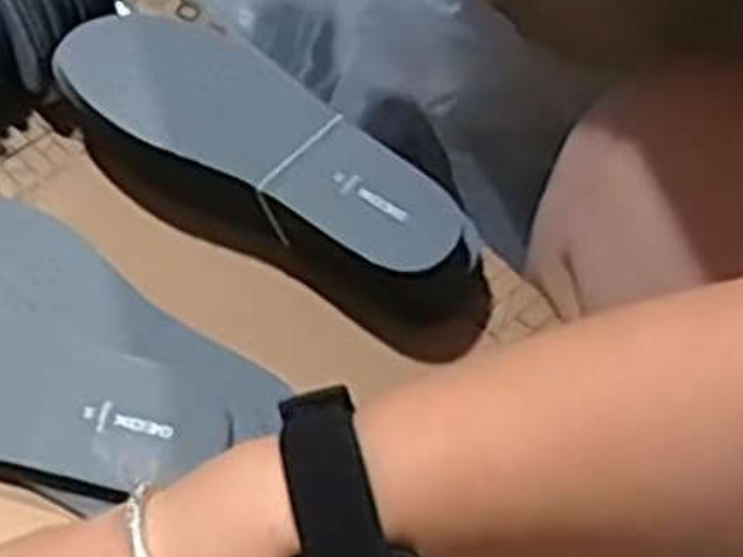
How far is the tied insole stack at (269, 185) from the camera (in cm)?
50.9
